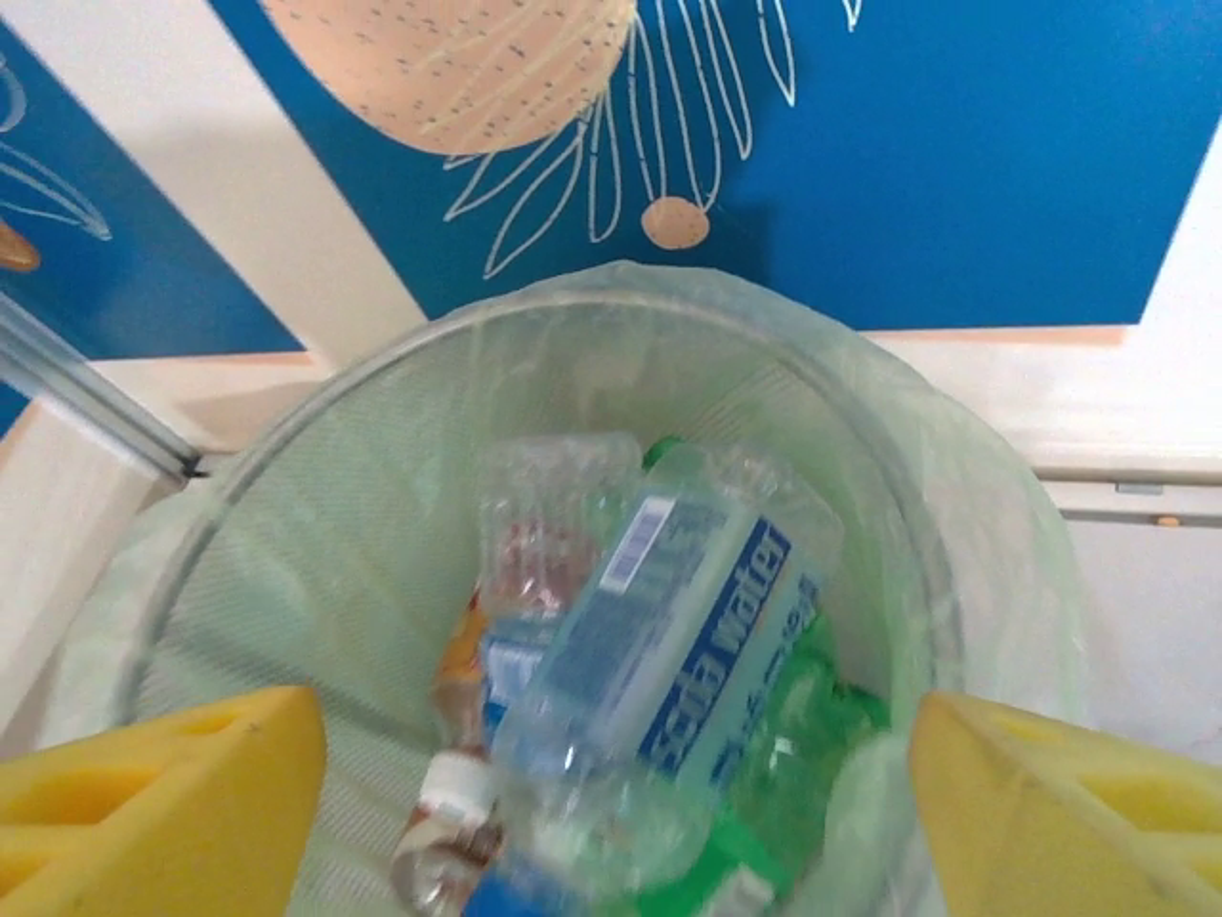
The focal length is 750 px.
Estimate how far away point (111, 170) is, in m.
0.45
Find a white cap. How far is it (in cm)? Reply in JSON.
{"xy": [461, 782], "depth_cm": 29.5}
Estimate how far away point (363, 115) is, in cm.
37.8
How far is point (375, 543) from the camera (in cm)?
33.3
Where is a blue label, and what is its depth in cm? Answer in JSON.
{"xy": [718, 644], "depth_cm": 21.0}
